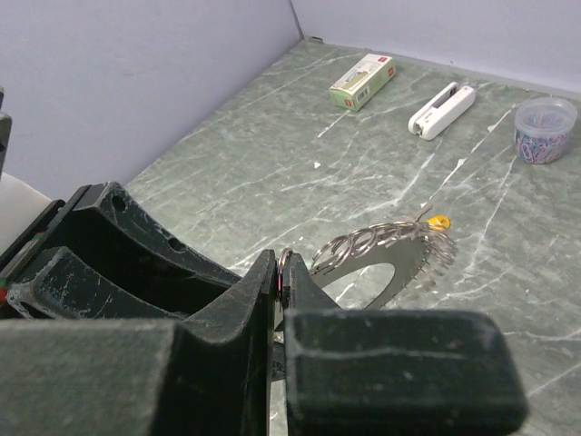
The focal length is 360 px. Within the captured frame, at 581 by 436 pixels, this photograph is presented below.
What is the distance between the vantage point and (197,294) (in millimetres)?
173

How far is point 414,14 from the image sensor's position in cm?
59.7

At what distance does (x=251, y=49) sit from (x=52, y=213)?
734mm

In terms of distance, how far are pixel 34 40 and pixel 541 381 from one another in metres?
0.78

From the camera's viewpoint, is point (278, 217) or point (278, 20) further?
point (278, 20)

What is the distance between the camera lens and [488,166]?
0.46 m

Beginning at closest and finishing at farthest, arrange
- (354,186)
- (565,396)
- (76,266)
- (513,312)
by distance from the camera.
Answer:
1. (76,266)
2. (565,396)
3. (513,312)
4. (354,186)

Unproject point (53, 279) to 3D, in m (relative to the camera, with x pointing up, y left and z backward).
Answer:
(-0.021, 0.082, -0.118)

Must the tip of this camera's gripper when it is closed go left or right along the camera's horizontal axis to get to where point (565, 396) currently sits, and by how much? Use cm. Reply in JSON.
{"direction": "right", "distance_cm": 22.8}

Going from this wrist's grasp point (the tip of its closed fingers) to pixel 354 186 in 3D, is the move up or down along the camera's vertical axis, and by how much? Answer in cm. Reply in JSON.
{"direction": "up", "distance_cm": 5.8}

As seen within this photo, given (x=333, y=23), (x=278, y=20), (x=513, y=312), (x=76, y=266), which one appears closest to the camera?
(x=76, y=266)

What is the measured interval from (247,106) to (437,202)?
1.470 ft

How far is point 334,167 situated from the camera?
546 millimetres

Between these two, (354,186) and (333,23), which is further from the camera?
(333,23)

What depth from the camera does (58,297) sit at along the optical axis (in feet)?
0.39

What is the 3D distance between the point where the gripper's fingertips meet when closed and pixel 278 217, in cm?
37.5

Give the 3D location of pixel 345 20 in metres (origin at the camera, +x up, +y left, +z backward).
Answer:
(0.397, -0.098, -0.722)

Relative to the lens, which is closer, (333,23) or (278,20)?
(333,23)

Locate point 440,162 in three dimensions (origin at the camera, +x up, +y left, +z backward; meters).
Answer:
(0.073, -0.195, -0.485)

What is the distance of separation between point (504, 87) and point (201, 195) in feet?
1.66

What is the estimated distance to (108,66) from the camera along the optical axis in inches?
24.46

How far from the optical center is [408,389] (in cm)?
2.9

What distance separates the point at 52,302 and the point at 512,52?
2.072ft

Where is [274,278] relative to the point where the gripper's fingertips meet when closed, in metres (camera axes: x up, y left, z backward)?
(-0.003, 0.004, 0.037)

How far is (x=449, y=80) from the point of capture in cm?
57.6

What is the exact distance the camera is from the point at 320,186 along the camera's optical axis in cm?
53.2
